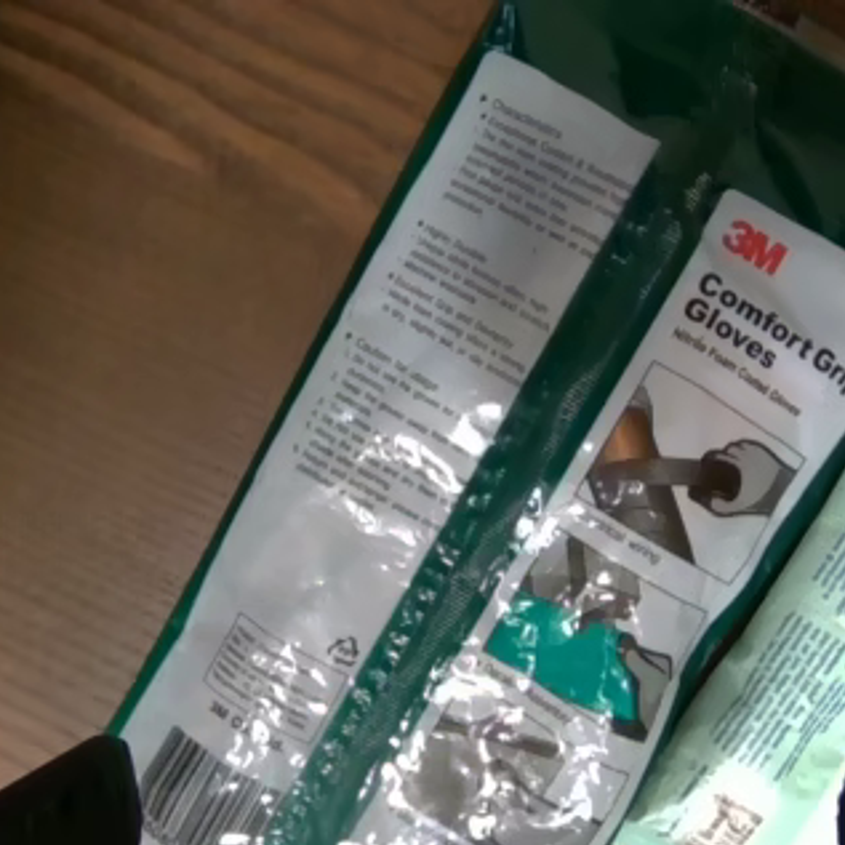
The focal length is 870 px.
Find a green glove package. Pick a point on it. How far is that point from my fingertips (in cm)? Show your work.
Where the fingertips would meet: at (475, 787), depth: about 9.5 cm
Green glove package: at (681, 238), depth: about 21.1 cm
Ahead = object depth - fingertip depth = 21.1 - 9.5 = 11.6 cm
Right of the fingertips: about 4.9 cm
Down from the fingertips: about -9.3 cm
Straight-line distance = sqrt(ahead^2 + right^2 + down^2) = sqrt(11.6^2 + 4.9^2 + (-9.3)^2) = 15.7 cm
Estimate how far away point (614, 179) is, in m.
0.212
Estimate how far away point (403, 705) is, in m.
0.229
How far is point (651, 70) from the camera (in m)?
0.215
